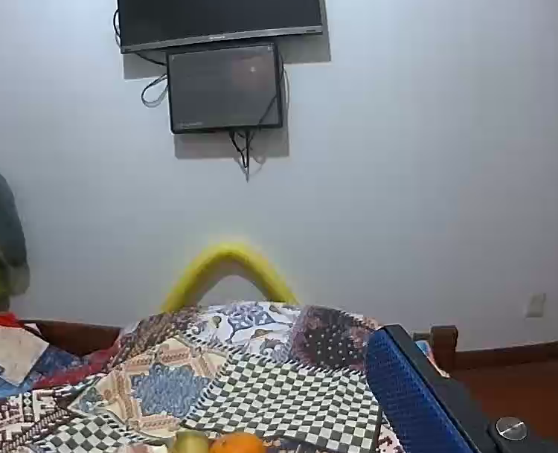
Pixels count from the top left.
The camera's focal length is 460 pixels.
> Give me the range from the camera to the spot at column 74, row 291.
about 1.78 m
> Is the spot at column 76, row 251 nearer to the point the photo was taken from than the spot at column 28, row 356?
no
> What's the depth to the spot at column 27, row 236?
about 1.74 m
> The spot at column 407, row 206 — depth?
about 1.62 m
> Find the real distance, not the image one, between the spot at column 74, row 291 and the spot at column 27, row 236.
about 0.31 m
> does the spot at column 336, row 144 sit further than 1 m away from the lens
yes
